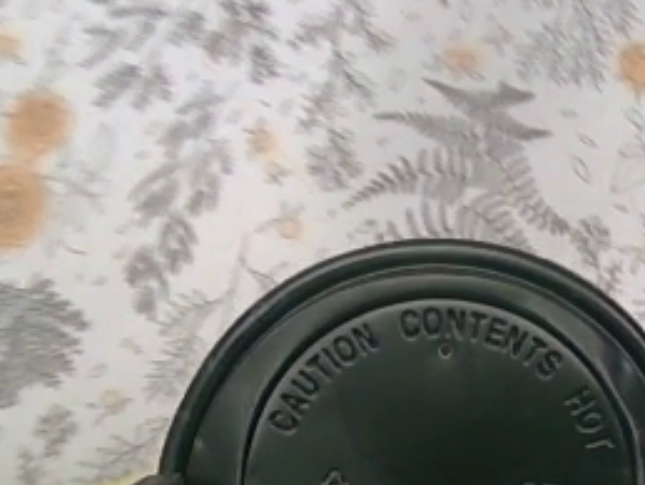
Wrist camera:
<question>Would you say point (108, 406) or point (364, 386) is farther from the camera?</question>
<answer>point (108, 406)</answer>
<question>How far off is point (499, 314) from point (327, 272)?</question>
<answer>2.7cm</answer>
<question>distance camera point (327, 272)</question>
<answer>15.0cm</answer>
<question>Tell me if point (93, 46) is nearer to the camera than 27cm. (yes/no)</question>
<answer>no</answer>
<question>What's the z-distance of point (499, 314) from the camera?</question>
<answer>14.2cm</answer>
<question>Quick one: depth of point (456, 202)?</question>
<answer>43.6cm</answer>
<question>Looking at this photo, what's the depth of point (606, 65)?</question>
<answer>44.4cm</answer>
